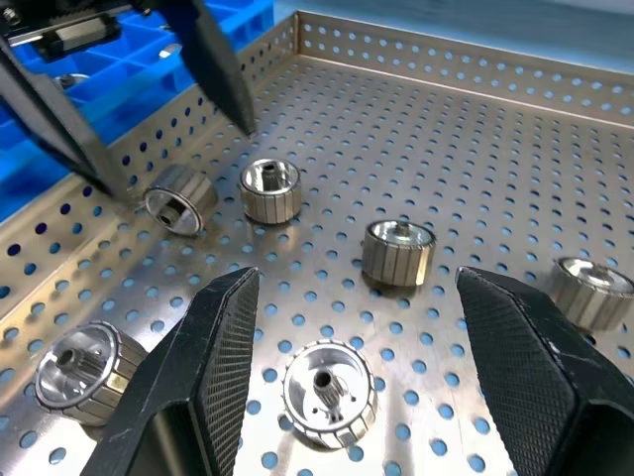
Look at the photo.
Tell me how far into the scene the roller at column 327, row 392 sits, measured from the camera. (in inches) Roughly 5.7 in.
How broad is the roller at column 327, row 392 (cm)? Maybe 3.6 cm.
